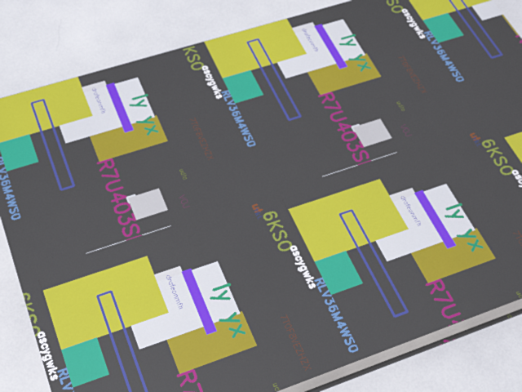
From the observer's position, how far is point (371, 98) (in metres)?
0.339

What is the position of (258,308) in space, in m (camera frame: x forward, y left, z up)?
(0.289, 0.001, -0.036)

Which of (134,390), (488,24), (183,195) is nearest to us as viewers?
(134,390)

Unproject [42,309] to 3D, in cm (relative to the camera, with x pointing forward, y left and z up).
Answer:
(28.7, 6.9, -3.6)

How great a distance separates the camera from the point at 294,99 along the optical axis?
33.8 cm

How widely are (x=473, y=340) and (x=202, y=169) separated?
4.31 inches

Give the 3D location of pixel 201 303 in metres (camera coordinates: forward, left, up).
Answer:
(0.289, 0.019, -0.034)

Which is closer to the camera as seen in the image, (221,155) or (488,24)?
(221,155)

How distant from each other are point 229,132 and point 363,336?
0.091 m

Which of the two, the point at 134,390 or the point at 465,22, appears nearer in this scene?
the point at 134,390

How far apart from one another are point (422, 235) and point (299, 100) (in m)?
0.071

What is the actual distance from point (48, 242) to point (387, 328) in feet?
0.377

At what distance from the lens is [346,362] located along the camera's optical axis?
279 mm

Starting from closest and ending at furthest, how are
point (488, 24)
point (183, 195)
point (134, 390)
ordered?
point (134, 390)
point (183, 195)
point (488, 24)

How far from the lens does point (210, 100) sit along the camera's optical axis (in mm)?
337

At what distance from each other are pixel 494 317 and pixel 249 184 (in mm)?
95

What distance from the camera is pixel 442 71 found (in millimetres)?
347

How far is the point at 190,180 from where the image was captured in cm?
31.6

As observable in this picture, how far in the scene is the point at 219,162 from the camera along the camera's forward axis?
1.052 feet

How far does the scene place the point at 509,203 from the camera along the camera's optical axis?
1.029 feet

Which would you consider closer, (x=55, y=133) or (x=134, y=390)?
(x=134, y=390)

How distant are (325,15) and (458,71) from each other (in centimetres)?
5.8

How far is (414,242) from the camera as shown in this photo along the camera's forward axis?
304mm
